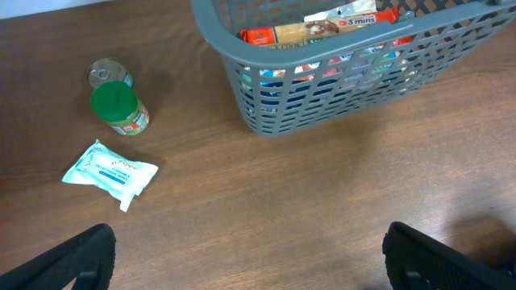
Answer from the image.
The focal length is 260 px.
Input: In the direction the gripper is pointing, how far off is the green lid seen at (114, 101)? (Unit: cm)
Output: About 33.2 cm along the axis.
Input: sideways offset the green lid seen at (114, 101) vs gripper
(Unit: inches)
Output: Looks like 9.1 in to the left.
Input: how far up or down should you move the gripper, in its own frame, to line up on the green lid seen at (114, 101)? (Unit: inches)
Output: It's 1.8 in down.
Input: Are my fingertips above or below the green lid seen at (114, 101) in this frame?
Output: The fingertips appear below the green lid seen at (114, 101) in the frame.
